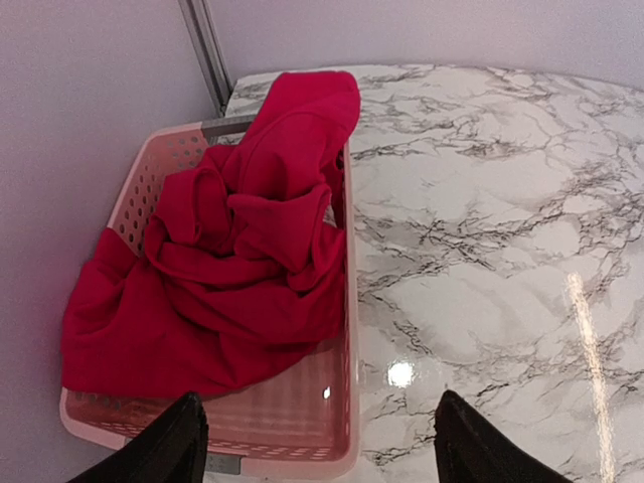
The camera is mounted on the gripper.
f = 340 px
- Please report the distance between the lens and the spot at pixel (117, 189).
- 28.9 centimetres
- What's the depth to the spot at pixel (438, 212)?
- 33.4 centimetres
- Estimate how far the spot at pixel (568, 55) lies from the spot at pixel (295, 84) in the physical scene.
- 52.9 centimetres
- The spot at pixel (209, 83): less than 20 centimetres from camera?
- No
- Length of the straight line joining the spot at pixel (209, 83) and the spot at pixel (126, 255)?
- 35.3 centimetres
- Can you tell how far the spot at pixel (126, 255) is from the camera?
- 27.3 centimetres
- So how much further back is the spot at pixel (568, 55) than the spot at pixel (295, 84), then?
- 17.2 centimetres
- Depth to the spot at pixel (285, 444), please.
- 23.0 centimetres
